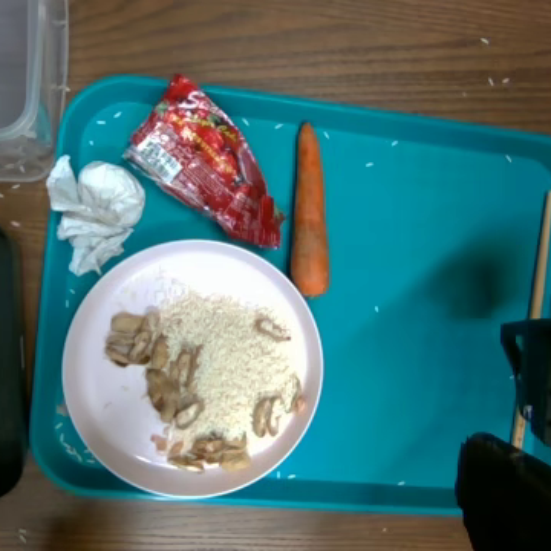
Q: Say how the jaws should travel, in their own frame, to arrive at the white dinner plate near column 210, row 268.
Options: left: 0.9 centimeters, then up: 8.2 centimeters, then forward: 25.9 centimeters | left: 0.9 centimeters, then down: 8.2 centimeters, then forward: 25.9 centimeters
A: left: 0.9 centimeters, then down: 8.2 centimeters, then forward: 25.9 centimeters
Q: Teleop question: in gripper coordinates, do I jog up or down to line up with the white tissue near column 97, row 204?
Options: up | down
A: down
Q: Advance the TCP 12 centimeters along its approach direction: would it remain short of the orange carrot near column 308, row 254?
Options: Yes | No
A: Yes
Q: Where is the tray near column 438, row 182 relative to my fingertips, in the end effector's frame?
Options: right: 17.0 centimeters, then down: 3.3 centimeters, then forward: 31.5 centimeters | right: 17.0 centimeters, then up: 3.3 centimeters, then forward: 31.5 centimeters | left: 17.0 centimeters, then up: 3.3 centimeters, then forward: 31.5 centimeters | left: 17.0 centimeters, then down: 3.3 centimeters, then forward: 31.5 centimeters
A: right: 17.0 centimeters, then down: 3.3 centimeters, then forward: 31.5 centimeters
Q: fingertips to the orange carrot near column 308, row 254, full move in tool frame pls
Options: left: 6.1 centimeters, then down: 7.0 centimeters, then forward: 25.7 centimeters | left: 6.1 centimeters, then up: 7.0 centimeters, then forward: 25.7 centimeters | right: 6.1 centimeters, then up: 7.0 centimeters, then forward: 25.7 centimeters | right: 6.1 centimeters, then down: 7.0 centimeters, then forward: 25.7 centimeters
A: right: 6.1 centimeters, then down: 7.0 centimeters, then forward: 25.7 centimeters
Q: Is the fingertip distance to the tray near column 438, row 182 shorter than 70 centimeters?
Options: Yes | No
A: Yes
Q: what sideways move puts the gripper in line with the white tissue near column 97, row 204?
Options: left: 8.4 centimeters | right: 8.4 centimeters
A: left: 8.4 centimeters
